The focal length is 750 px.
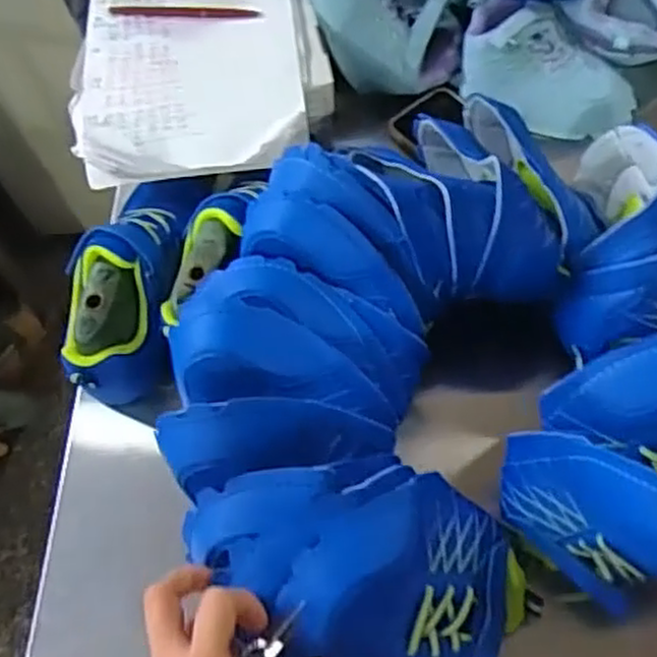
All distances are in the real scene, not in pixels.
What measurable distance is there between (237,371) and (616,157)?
1.177ft

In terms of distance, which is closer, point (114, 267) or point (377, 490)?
point (377, 490)

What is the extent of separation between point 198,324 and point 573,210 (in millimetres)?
279

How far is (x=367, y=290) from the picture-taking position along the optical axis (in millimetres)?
535

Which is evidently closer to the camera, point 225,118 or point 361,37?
point 225,118

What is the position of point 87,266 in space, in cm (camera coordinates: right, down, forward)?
(-18.6, -4.8, 58.8)

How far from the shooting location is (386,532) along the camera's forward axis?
1.435 ft

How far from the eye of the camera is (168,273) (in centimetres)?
61.3

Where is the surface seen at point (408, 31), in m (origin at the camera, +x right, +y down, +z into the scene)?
(0.078, -0.291, 0.715)

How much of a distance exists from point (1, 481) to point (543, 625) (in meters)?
1.155

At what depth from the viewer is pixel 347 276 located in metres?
0.537

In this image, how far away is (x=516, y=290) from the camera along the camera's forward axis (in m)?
0.566

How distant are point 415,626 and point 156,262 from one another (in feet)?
1.105

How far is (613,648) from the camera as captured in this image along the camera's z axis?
1.876 feet

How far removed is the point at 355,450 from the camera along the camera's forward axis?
0.486 meters

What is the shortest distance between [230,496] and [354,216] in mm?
210

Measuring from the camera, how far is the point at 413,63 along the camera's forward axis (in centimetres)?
71.4

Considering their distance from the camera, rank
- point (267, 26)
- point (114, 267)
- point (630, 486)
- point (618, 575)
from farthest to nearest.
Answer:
point (267, 26) → point (114, 267) → point (618, 575) → point (630, 486)

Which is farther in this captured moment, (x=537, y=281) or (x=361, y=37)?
(x=361, y=37)

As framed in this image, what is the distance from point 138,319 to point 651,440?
1.256ft

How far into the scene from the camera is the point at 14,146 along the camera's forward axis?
133.2 cm

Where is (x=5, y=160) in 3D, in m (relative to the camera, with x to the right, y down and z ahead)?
(-0.574, -0.301, 1.354)

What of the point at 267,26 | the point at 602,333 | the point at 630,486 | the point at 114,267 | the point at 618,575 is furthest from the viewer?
the point at 267,26
